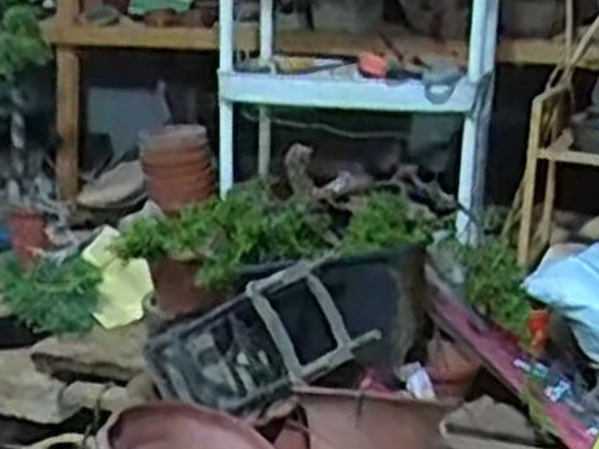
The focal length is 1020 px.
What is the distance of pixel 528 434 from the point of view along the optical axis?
3.154 feet

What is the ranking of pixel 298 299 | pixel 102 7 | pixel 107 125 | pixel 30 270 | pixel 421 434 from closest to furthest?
pixel 421 434, pixel 298 299, pixel 30 270, pixel 102 7, pixel 107 125

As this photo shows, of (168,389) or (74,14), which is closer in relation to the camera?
(168,389)

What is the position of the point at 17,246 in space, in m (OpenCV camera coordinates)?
(-0.339, 0.027, 1.237)

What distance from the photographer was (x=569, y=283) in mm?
1009

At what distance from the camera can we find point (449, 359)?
1059 mm

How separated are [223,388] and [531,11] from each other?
0.785m

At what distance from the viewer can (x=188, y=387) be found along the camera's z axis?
3.075ft

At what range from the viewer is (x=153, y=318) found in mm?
1160

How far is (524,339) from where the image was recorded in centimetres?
99.6

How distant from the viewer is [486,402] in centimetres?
104.0

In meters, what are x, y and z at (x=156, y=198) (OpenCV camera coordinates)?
(-0.240, -0.044, 1.726)

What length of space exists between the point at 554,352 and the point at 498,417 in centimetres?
13.1

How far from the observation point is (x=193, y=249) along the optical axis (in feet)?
3.435

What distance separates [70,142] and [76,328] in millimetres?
607

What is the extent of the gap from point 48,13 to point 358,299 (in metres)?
1.034

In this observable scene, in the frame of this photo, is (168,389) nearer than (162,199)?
Yes

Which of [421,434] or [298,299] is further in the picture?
[298,299]

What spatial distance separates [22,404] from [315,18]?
75.6cm

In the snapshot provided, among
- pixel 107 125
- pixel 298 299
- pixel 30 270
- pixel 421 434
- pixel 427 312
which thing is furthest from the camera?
pixel 107 125

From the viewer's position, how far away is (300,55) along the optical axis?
4.893 feet

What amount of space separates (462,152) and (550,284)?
30.7cm

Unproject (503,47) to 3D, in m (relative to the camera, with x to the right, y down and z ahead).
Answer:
(0.290, -0.252, 1.447)
